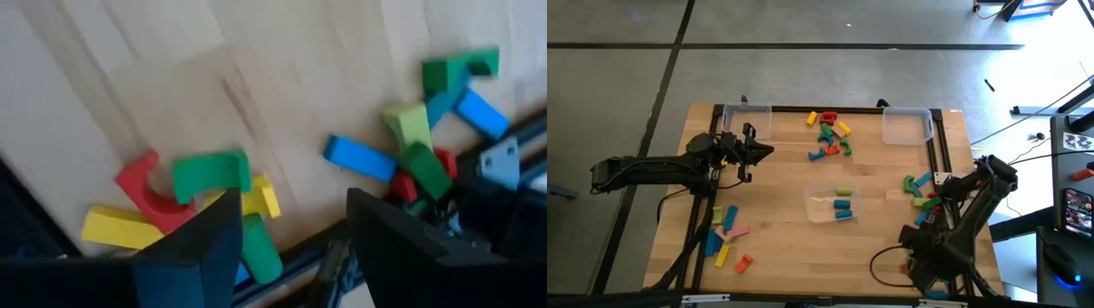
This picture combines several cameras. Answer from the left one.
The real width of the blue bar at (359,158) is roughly 3 centimeters.
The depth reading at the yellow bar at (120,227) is 23 centimeters.
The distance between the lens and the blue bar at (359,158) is 27 centimeters.
